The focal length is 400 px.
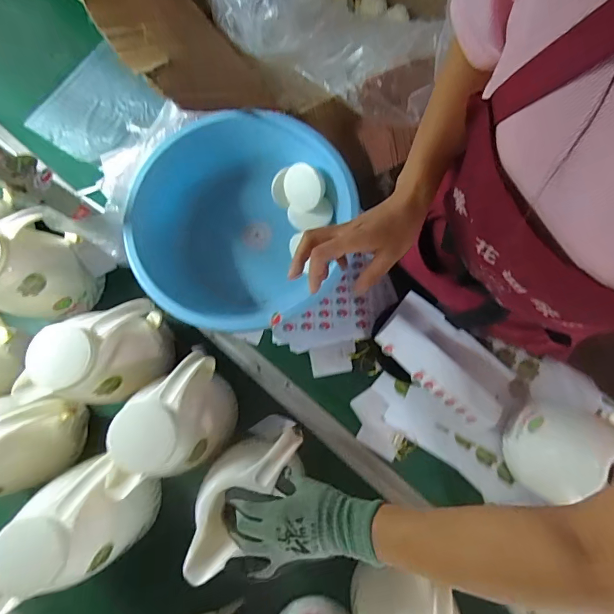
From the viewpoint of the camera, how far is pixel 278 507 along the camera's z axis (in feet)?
1.545

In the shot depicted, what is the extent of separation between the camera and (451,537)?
0.384 metres

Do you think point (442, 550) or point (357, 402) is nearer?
point (442, 550)

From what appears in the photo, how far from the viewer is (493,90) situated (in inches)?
10.79

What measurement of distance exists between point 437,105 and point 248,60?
20.73 inches

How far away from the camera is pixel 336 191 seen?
2.202 feet

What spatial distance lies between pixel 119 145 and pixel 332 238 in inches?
24.34

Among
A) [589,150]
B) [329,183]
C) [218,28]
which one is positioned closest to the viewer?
[589,150]

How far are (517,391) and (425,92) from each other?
58.1 cm

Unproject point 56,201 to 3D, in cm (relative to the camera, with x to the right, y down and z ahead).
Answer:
(-35.3, -15.4, 56.6)

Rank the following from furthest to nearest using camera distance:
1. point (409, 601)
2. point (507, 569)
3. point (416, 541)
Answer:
point (409, 601) > point (416, 541) > point (507, 569)

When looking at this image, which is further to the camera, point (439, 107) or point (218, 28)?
point (218, 28)

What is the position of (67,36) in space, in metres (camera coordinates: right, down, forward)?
(-0.607, -0.692, 0.963)

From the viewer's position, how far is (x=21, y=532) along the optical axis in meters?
0.529

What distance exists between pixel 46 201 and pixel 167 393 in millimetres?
314

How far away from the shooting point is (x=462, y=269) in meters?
0.502

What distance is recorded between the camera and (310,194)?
2.272 feet

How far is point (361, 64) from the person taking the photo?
0.730 meters

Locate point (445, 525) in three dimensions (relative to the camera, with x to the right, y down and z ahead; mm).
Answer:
(132, 200, 395)

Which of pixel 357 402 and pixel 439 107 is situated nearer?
pixel 439 107

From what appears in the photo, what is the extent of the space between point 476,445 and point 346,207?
0.458 meters

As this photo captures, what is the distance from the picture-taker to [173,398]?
0.547m

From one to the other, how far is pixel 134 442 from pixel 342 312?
38.1 centimetres
